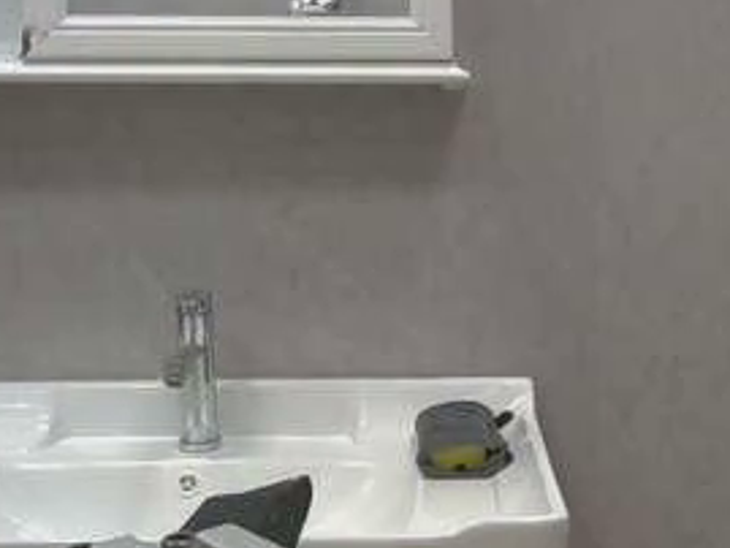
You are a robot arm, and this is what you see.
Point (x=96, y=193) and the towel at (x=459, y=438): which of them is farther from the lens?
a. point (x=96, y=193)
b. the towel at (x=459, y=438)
a. point (x=96, y=193)
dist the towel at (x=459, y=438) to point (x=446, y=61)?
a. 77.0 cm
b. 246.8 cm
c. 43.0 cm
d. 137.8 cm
c. 43.0 cm
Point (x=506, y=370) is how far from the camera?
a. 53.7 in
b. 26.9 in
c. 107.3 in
a. 53.7 in
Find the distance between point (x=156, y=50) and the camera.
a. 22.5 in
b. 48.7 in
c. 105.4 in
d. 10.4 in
b. 48.7 in
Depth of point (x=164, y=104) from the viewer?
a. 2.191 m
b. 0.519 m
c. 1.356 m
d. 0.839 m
c. 1.356 m
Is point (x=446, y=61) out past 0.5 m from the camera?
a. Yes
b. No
a. Yes
